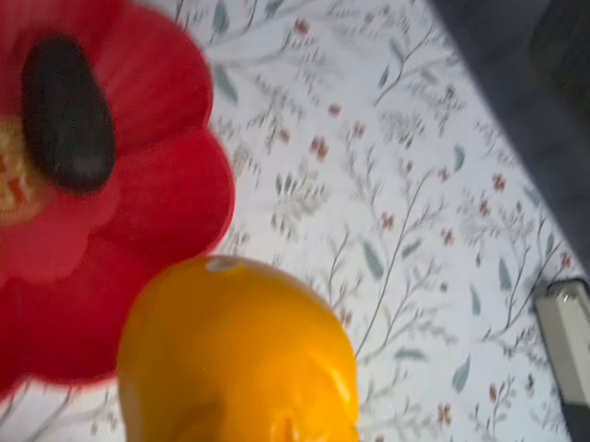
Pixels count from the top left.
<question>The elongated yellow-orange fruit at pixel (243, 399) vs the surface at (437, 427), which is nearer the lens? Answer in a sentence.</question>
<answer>In the depth comparison of the elongated yellow-orange fruit at pixel (243, 399) and the surface at (437, 427), the closer one is the elongated yellow-orange fruit at pixel (243, 399).</answer>
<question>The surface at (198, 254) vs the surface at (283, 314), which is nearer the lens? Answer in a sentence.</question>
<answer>In the depth comparison of the surface at (198, 254) and the surface at (283, 314), the closer one is the surface at (283, 314).</answer>
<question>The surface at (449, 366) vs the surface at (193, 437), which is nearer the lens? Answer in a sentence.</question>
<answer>In the depth comparison of the surface at (449, 366) and the surface at (193, 437), the closer one is the surface at (193, 437).</answer>
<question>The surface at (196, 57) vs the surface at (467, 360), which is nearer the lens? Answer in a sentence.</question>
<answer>In the depth comparison of the surface at (196, 57) and the surface at (467, 360), the closer one is the surface at (196, 57).</answer>
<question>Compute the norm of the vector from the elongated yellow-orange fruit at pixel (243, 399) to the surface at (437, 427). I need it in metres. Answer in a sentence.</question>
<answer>The 3D distance between the elongated yellow-orange fruit at pixel (243, 399) and the surface at (437, 427) comes to 0.350 m.</answer>
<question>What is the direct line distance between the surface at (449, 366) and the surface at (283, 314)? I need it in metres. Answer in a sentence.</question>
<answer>The surface at (283, 314) lies at a distance from the surface at (449, 366) of about 0.356 m.</answer>
